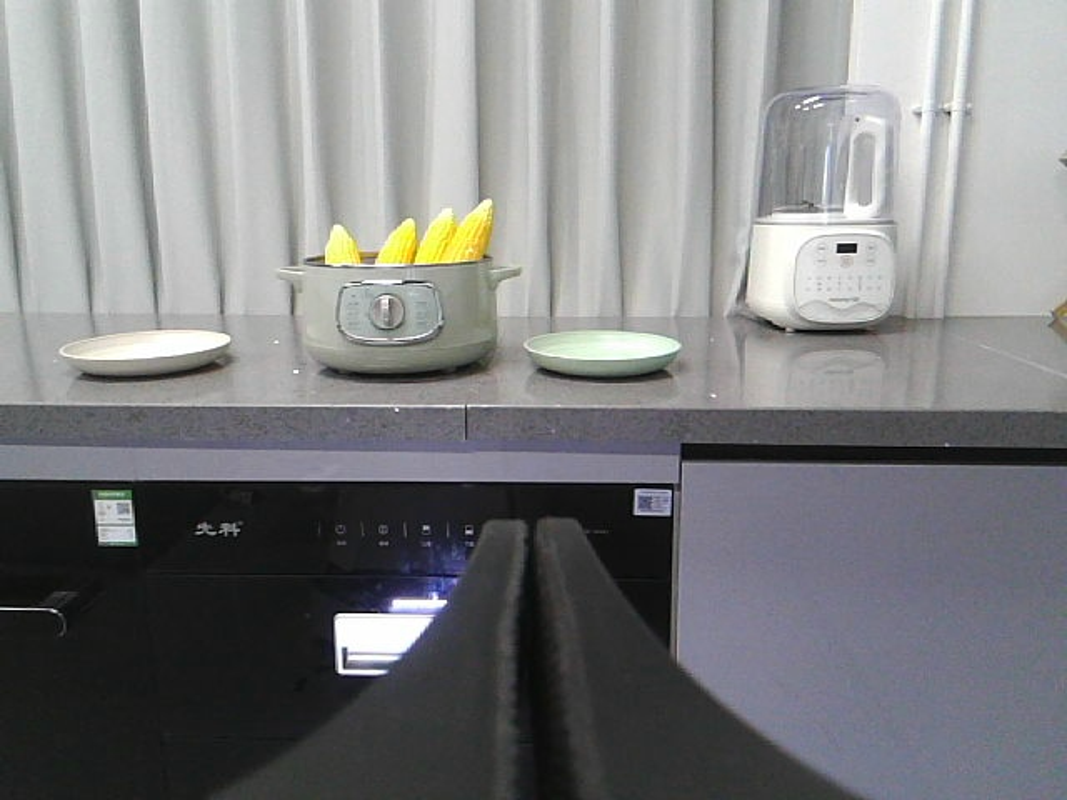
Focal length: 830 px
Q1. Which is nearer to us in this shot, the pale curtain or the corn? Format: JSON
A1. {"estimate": "corn"}

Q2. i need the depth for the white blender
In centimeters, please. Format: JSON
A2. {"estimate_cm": 127.2}

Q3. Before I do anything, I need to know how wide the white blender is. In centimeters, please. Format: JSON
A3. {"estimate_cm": 22.6}

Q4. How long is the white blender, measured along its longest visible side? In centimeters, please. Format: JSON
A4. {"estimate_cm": 37.1}

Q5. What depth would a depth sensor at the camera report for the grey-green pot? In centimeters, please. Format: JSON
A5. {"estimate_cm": 94.2}

